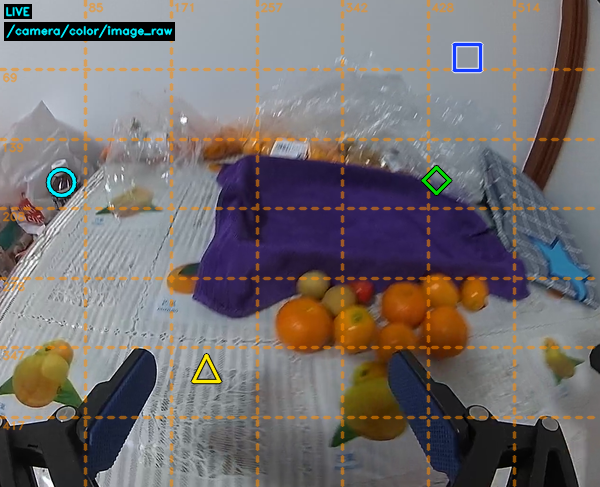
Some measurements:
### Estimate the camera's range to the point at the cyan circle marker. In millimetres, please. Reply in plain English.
The depth of the point at the cyan circle marker is 355 mm.

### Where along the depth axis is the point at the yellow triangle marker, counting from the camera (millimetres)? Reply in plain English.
The point at the yellow triangle marker sits 178 mm from the camera.

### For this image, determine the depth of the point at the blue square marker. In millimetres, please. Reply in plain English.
The point at the blue square marker is at a depth of 444 mm.

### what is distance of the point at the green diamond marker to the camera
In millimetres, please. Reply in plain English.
Looking through the camera, the point at the green diamond marker is about 424 mm away.

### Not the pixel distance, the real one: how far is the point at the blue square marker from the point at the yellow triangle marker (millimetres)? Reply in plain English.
The distance from the point at the blue square marker to the point at the yellow triangle marker is 690 mm.

